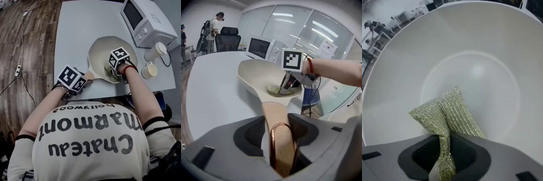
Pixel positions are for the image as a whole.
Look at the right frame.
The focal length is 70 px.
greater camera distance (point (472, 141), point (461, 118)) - point (461, 118)
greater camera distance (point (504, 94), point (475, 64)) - point (475, 64)
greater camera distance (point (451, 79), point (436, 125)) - point (451, 79)
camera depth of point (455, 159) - 7.6 cm
